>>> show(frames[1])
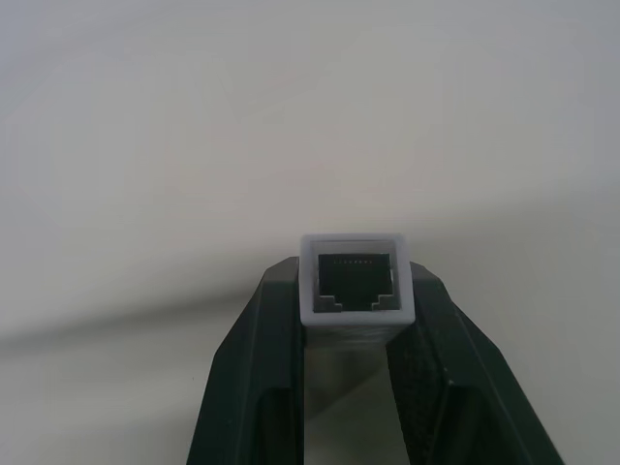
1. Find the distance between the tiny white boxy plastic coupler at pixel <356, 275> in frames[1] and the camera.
~0.07 meters
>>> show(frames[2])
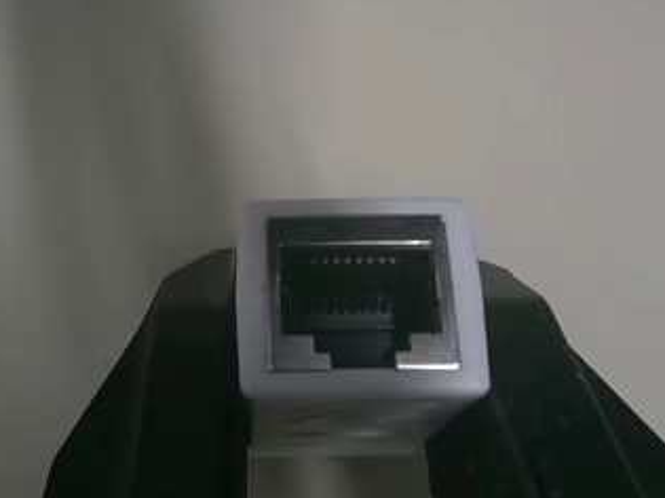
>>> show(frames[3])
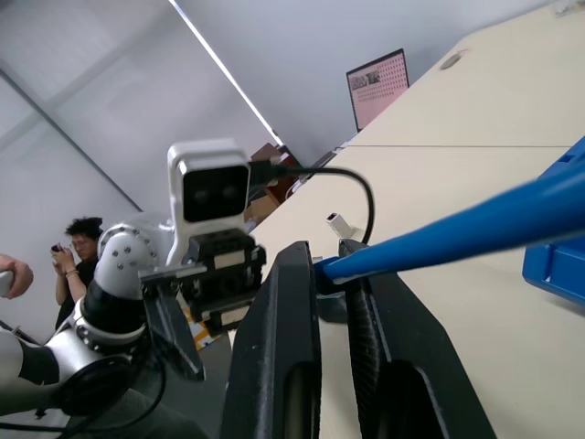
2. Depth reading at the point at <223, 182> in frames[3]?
~0.22 meters
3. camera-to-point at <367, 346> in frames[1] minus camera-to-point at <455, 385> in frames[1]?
~0.03 meters
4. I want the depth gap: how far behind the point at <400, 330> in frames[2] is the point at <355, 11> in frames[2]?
~0.04 meters
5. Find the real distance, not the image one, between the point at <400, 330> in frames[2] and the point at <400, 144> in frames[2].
~0.04 meters
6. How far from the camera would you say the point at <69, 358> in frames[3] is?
~0.31 meters
